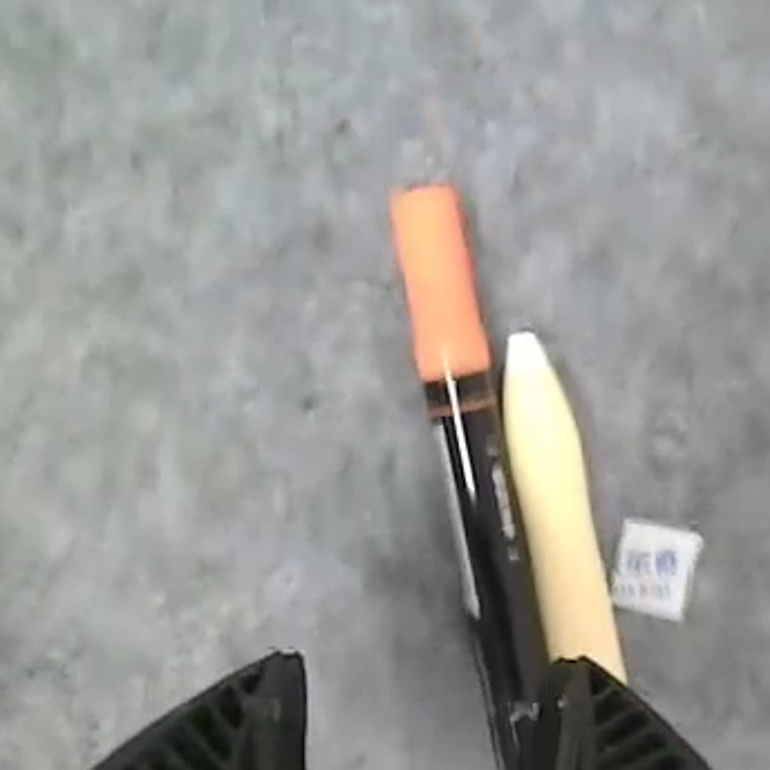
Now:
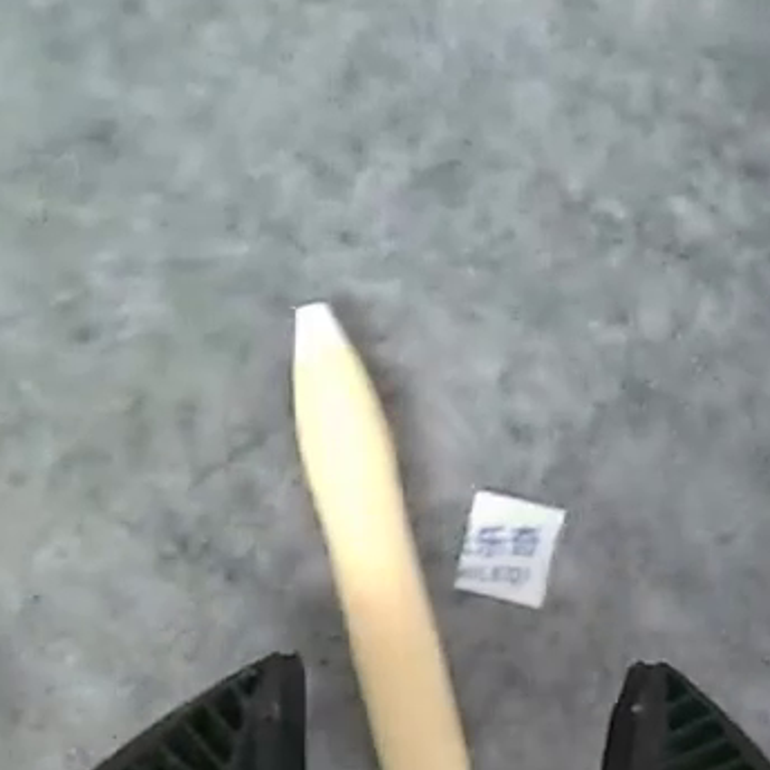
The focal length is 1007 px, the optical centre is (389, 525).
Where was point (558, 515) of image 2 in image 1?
[694, 539]
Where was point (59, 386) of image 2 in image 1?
[281, 438]
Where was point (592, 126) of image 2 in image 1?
[718, 210]
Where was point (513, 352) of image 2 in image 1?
[654, 401]
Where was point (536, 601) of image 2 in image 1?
[677, 615]
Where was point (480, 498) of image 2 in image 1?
[628, 524]
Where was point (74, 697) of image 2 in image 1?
hidden
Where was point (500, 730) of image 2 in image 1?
hidden
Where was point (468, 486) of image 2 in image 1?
[617, 516]
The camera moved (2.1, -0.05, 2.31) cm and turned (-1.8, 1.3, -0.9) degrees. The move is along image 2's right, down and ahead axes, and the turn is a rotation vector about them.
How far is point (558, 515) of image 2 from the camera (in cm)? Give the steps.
Same point in image 1: (694, 539)
Lens distortion: small
Without the rotation = (694, 539) rotated by (1.8, -1.3, 0.9) degrees = (669, 512)
Parallax in x = 669 - 558 = 111 px
Pixels from centre = 669 - 389 = 280 px
Depth = (focal length · move right - pixels from centre · move ahead) / parallax = (1007 · 2.1 - 280 · 2.31) / 111 = (2114.7 - 646.8) / 111 = 1467.9 / 111 = 13.2 cm
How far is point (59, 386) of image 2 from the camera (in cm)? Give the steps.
Same point in image 1: (281, 438)
Lens distortion: small
Without the rotation = (281, 438) rotated by (1.8, -1.3, 0.9) degrees = (259, 404)
Parallax in x = 259 - 59 = 200 px
Pixels from centre = 259 - 389 = -130 px
Depth = (focal length · move right - pixels from centre · move ahead) / parallax = (1007 · 2.1 - (-130) · 2.31) / 200 = (2114.7 - (-300.3)) / 200 = 2415 / 200 = 12.1 cm
